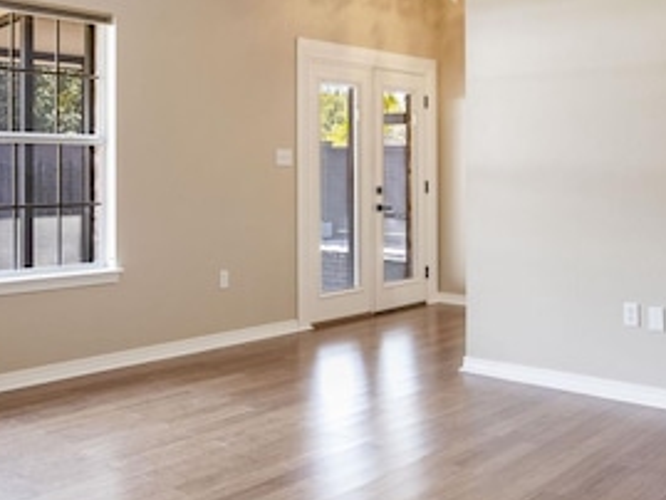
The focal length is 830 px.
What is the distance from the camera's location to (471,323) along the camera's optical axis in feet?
16.6

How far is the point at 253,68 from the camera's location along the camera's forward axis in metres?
5.71

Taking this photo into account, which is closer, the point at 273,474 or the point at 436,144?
the point at 273,474

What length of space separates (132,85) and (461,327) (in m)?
3.11

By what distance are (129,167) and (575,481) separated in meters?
3.03

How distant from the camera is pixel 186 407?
417 cm

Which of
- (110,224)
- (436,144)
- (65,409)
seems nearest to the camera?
(65,409)

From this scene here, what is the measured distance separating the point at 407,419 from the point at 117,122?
2.41m

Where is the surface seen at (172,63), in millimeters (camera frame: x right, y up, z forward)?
(-1042, 1205, 5161)

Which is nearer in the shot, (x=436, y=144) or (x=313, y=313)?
(x=313, y=313)

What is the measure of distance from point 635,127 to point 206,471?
9.14ft

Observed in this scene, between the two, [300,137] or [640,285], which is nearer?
[640,285]

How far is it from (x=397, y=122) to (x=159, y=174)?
2.62 m

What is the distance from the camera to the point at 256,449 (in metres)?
3.58

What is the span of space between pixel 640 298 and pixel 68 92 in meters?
3.37

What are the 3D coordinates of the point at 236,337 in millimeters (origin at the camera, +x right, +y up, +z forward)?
(-683, -600, 5720)

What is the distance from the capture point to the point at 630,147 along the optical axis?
4449 mm

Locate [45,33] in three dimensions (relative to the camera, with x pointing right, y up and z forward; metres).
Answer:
(-1.68, 1.26, 4.59)

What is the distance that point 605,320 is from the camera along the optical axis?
15.1 feet

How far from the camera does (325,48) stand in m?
6.27

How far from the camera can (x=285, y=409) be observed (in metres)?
4.18

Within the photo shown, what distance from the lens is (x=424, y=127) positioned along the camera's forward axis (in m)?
7.34

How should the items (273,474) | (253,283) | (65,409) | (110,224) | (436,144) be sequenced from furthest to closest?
(436,144)
(253,283)
(110,224)
(65,409)
(273,474)
